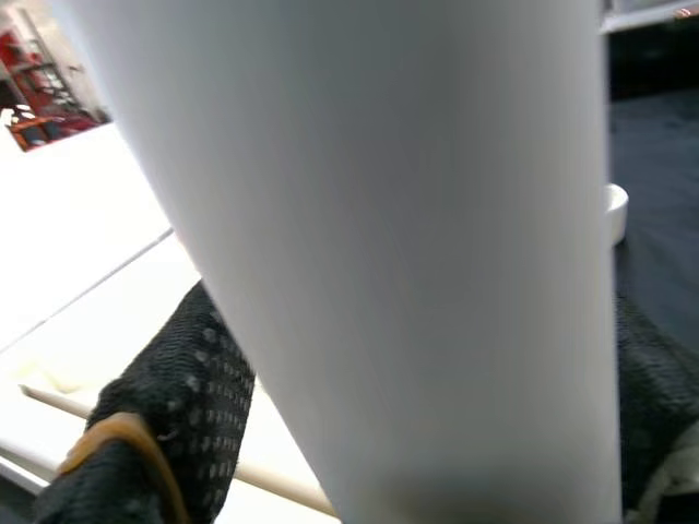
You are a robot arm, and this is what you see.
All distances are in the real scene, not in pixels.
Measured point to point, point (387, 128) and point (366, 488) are 0.047 metres apart.
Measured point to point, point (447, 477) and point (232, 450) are 0.032 metres apart.
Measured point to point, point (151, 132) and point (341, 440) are 0.044 metres apart.
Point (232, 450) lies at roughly 0.067 metres from the camera.
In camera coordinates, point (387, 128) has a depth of 0.044 metres.
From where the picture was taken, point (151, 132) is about 0.049 metres away.
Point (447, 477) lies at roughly 0.056 metres from the camera.
